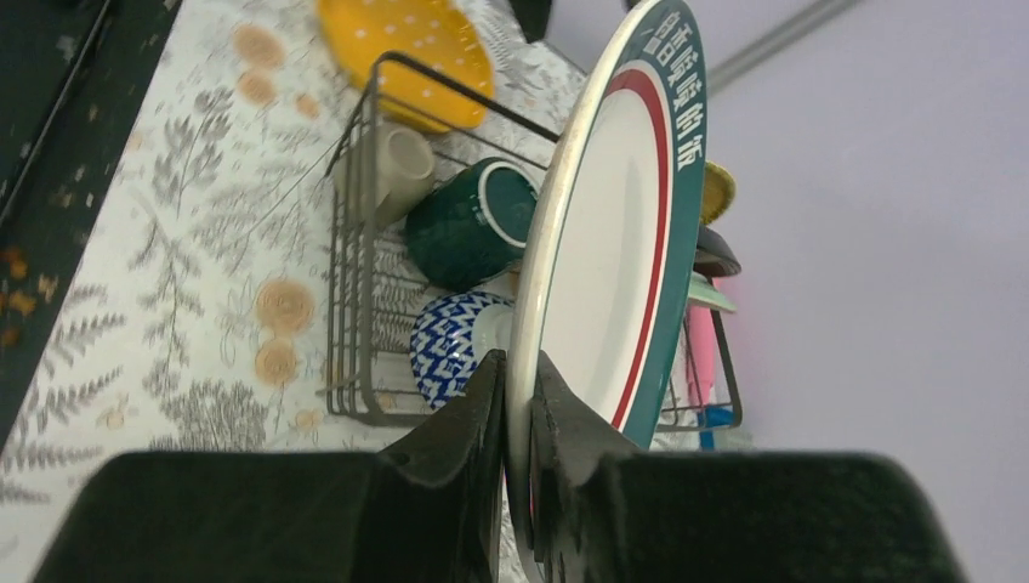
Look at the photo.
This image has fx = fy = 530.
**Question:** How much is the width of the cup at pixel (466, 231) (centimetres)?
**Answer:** ~7.9 cm.

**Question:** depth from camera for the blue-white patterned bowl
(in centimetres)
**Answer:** ~38.3 cm.

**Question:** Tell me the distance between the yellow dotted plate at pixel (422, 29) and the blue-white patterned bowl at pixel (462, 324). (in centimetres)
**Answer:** ~34.2 cm.

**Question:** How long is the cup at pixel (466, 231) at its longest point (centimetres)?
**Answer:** ~11.2 cm.

